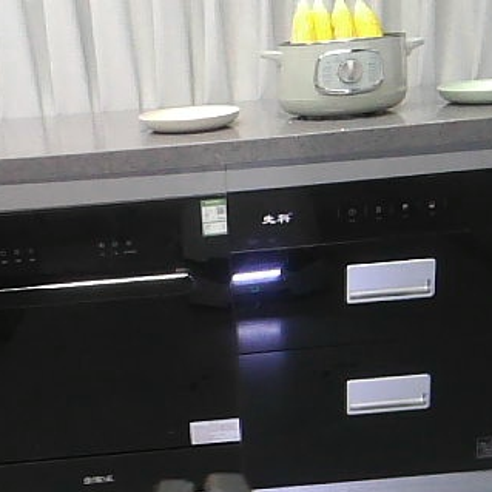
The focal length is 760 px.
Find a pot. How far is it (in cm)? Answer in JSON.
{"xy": [349, 76], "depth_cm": 133.3}
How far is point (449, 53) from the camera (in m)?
1.83
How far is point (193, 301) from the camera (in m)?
1.39
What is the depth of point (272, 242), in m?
1.36
